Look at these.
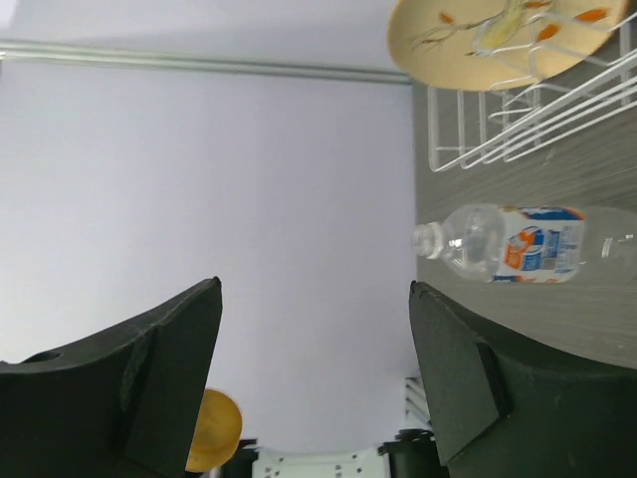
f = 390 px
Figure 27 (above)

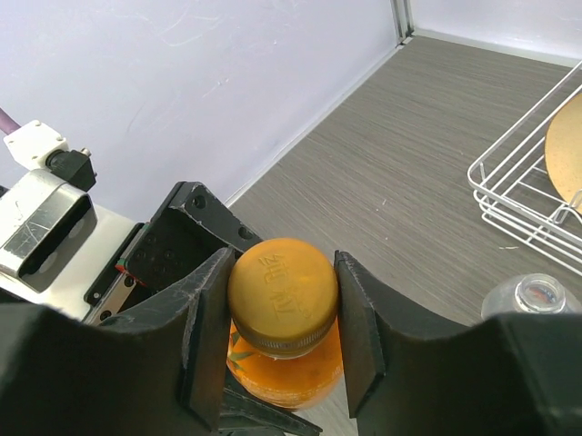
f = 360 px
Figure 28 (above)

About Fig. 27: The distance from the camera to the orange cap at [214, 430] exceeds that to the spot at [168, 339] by 0.086 m.
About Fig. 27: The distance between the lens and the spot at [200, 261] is 0.868 m.
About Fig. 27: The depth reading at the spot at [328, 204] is 0.915 m.
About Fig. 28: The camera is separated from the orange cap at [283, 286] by 0.124 m.
